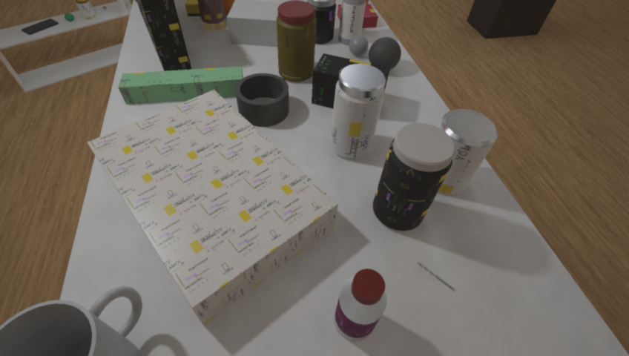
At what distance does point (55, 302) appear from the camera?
0.285 m

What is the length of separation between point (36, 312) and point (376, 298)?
28.9 centimetres

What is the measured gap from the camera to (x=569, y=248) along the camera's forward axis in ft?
4.424

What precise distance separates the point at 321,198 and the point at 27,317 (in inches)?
11.98

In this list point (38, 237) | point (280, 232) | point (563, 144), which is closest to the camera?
point (280, 232)

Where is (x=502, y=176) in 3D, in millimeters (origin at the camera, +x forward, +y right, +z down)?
(1580, 870, -9)

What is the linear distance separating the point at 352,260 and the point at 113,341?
270 millimetres

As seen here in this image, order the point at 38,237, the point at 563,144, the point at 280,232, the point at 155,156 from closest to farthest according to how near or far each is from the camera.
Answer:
the point at 280,232
the point at 155,156
the point at 38,237
the point at 563,144

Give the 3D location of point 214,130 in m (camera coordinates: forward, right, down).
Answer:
(0.508, -0.148, -0.070)

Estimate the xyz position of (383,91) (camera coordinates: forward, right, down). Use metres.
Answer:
(0.481, 0.097, -0.122)

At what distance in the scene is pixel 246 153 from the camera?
0.482m

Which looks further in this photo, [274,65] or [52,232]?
[52,232]

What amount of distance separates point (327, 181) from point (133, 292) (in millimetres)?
295

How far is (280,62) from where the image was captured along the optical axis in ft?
2.189

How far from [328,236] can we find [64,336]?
0.302 meters

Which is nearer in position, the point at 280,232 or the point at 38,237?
the point at 280,232

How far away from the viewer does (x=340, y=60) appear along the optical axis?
0.615 m

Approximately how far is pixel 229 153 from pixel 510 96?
78.99 inches

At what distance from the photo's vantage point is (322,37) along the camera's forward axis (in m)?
0.768

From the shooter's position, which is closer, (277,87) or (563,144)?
(277,87)

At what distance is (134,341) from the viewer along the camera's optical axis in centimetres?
37.1

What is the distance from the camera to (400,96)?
2.211ft

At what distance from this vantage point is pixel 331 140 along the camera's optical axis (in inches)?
21.97
